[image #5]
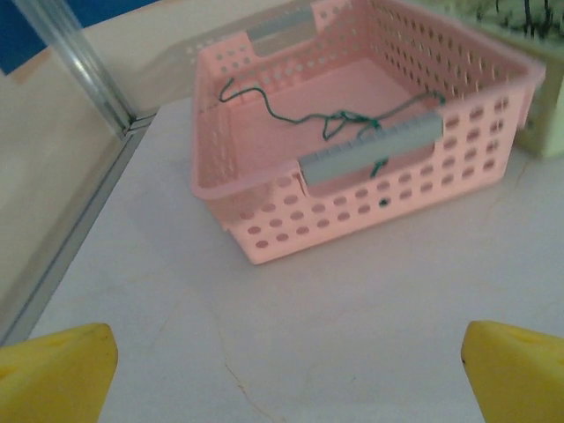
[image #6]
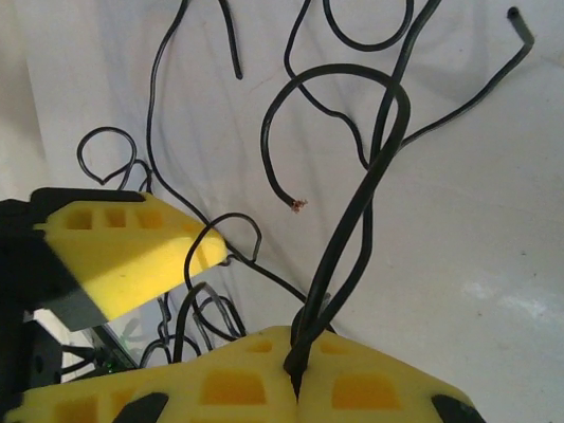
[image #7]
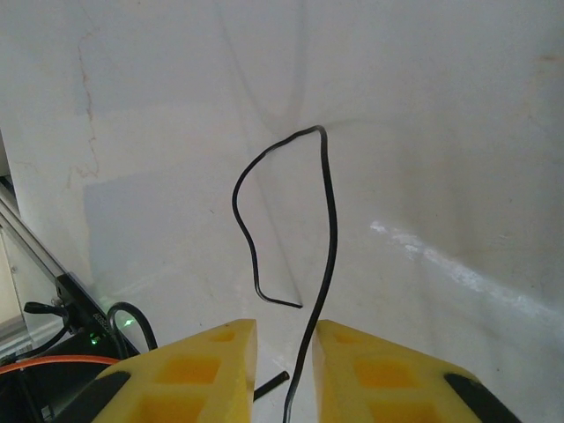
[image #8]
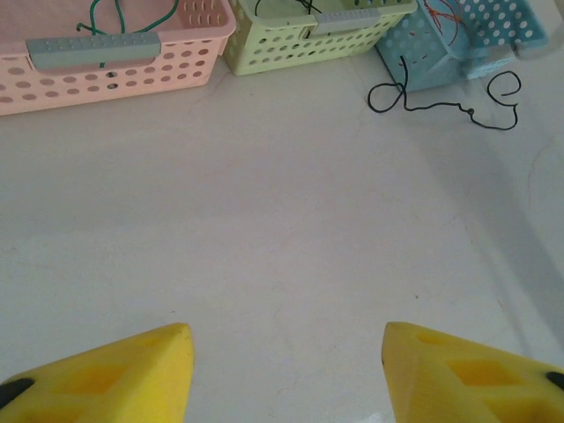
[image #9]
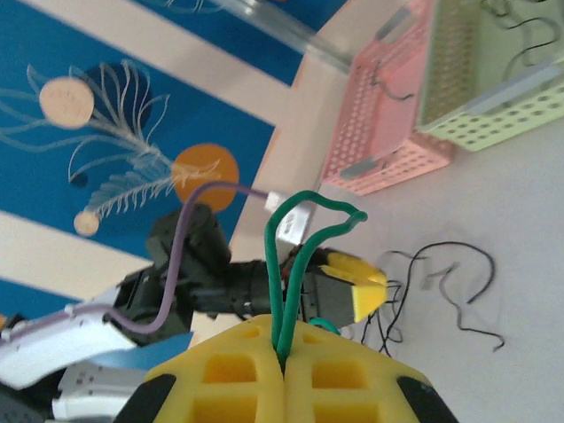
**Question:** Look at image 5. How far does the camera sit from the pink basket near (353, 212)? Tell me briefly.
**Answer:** 23 cm from the camera.

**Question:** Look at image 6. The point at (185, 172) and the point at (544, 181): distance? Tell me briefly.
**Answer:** Around 18 cm.

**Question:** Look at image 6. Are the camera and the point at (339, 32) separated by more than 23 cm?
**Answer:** no

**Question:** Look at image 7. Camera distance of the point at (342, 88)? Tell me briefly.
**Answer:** It's 11 cm away.

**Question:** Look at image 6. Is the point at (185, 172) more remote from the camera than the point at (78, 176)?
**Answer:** no

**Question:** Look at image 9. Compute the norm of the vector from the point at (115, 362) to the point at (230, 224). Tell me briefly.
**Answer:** Looks like 40 cm.

